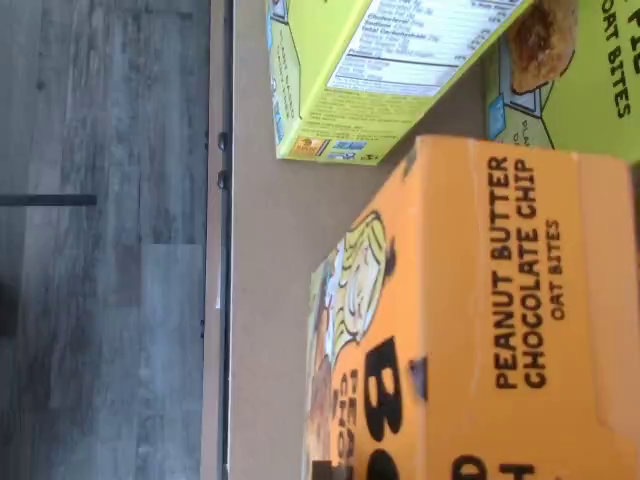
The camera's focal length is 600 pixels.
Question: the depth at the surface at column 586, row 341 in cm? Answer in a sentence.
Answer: It's roughly 11.7 centimetres from the lens.

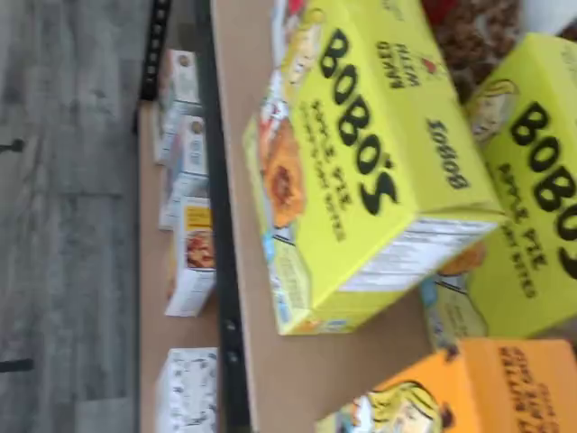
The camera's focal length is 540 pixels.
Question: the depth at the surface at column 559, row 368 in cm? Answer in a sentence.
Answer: It's roughly 19.3 centimetres from the lens.

